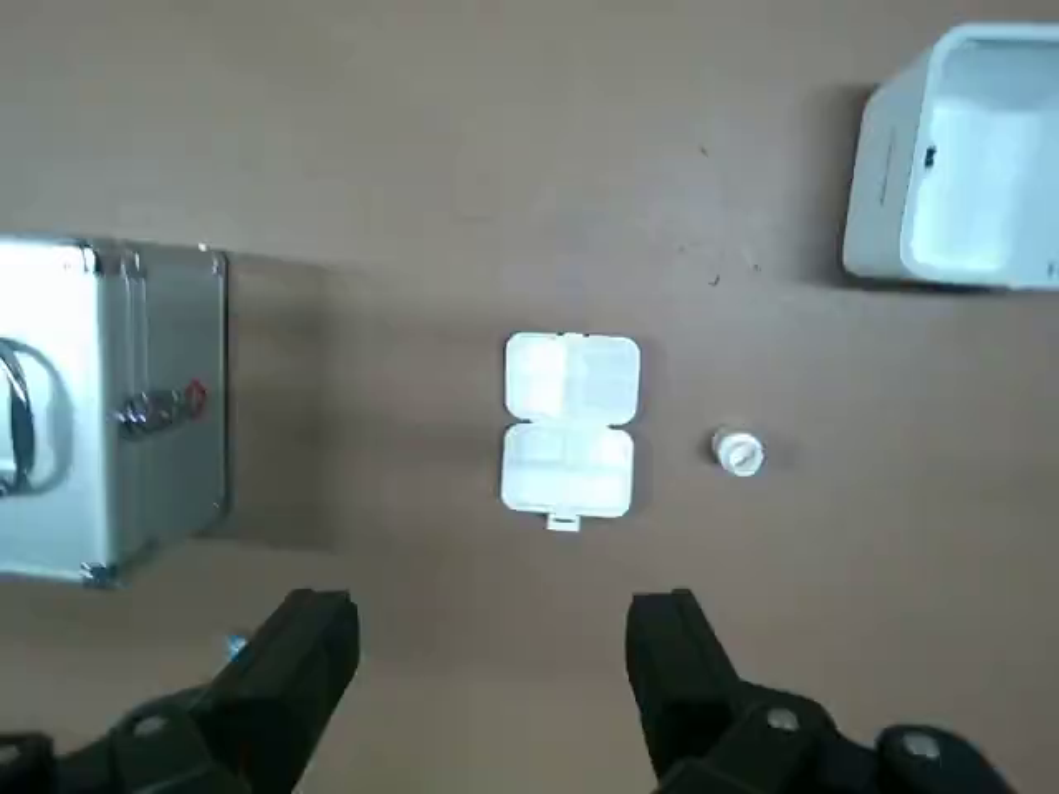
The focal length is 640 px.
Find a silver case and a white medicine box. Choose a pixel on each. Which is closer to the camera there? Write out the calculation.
Silver case: pixel (111, 326), depth ~ 42.9 cm
White medicine box: pixel (571, 384), depth ~ 53.6 cm
Compare the depths: 42.9 < 53.6
Closer to the camera: silver case
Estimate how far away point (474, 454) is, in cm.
57.3
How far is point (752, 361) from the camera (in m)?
0.535
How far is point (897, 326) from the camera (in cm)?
51.8
